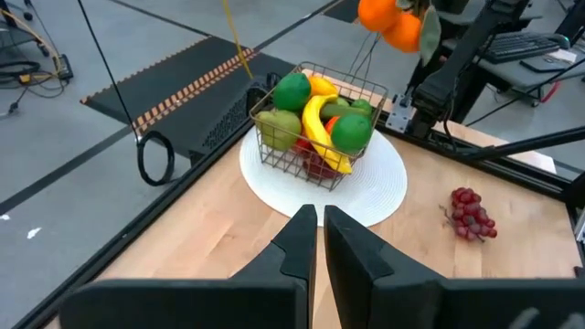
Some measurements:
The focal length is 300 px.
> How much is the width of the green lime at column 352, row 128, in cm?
Approx. 6.2 centimeters.
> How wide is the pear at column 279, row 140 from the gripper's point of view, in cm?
Approx. 7.7 centimeters.
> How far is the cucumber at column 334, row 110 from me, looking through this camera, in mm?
Approx. 625 millimeters.
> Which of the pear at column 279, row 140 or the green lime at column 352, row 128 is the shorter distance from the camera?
The green lime.
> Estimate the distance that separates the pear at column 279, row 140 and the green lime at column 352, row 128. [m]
Approx. 0.147 meters.
